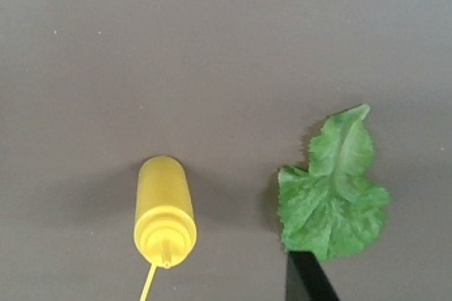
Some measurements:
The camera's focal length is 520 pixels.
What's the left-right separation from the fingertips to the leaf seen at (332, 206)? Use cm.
17.8 centimetres to the right
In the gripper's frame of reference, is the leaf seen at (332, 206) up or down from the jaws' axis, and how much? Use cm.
11.8 centimetres down
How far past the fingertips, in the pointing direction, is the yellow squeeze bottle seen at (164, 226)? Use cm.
21.4 centimetres
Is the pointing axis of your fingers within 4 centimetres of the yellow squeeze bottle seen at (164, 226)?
no
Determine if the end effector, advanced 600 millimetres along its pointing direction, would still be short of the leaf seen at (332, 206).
no
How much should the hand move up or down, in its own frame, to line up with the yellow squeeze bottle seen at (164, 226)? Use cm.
7.9 centimetres down
